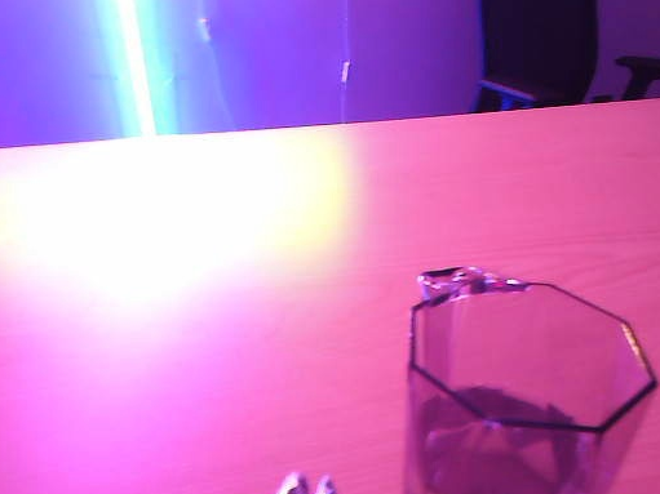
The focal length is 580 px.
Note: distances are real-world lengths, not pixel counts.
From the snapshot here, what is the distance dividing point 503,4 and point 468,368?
4.899 ft

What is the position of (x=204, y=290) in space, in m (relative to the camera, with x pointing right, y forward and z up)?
(-0.086, 0.412, -0.031)

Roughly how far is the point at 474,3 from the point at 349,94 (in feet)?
1.604

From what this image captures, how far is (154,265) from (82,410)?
0.149 metres

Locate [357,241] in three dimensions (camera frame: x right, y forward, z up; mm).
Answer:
(22, 472, 4)

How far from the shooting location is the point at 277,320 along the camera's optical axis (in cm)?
37.9

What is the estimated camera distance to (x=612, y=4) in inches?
72.65

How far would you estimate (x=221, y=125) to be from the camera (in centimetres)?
186.7

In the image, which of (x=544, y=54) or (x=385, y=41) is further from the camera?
(x=385, y=41)

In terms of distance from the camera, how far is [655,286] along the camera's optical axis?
1.333 feet

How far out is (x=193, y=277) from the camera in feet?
1.398

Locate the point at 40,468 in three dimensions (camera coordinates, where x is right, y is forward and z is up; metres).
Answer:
(-0.134, 0.281, -0.104)

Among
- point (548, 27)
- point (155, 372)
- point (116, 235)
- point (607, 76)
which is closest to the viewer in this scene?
point (155, 372)

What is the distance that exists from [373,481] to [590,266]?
260 millimetres

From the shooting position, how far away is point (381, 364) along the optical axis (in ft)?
1.112

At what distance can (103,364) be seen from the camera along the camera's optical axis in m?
0.346

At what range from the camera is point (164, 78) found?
1767 mm

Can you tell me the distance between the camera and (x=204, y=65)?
1.777 m

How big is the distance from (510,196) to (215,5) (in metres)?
1.420

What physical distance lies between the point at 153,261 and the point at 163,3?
1.446 m

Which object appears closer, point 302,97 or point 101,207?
point 101,207

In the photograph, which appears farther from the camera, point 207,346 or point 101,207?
point 101,207

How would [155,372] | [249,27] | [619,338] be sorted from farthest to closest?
[249,27]
[155,372]
[619,338]
